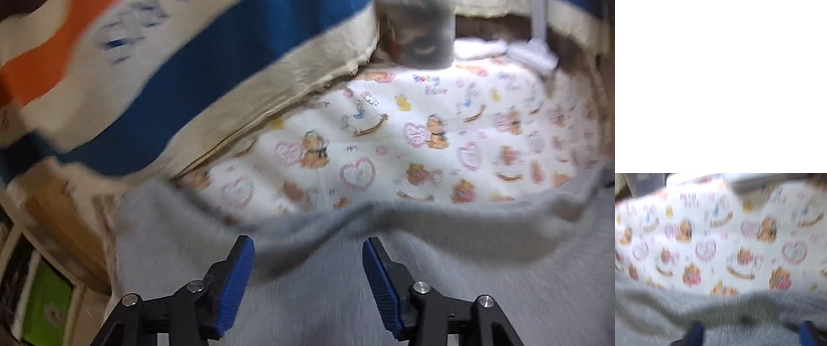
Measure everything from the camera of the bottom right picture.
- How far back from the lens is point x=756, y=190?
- Approximately 25.8 centimeters.
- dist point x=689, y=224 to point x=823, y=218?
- Close to 21.2 centimeters.
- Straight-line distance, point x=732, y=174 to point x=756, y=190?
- My estimate is 5.0 centimeters.
